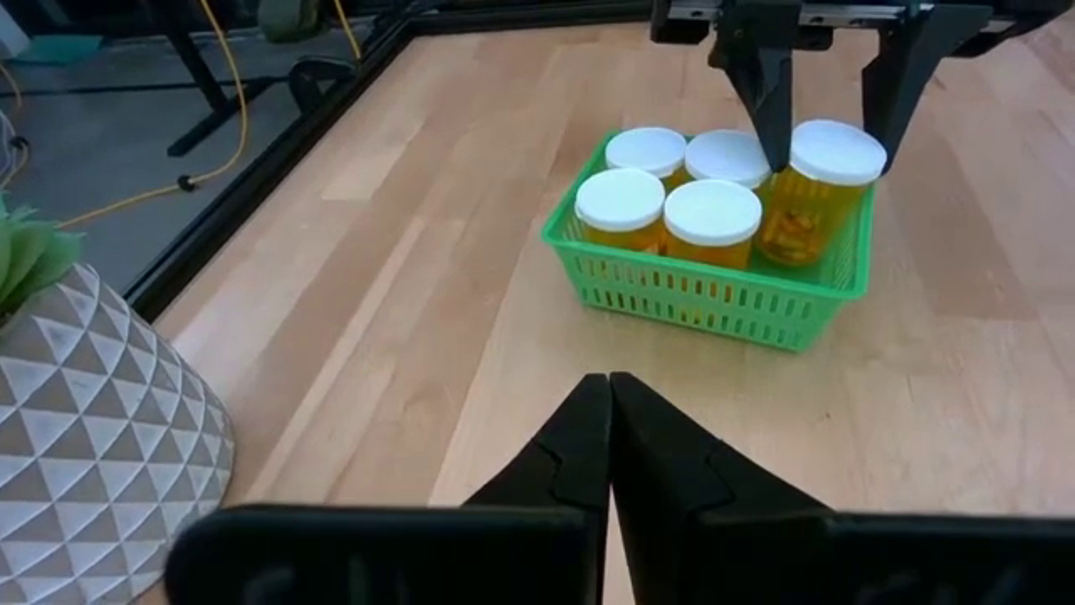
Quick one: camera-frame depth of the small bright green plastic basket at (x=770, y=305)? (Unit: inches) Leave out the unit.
9.9
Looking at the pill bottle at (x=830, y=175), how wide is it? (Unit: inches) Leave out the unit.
1.6
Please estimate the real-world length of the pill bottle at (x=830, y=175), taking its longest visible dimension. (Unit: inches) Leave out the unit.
3.0
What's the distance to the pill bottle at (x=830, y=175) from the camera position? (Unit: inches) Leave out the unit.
10.2
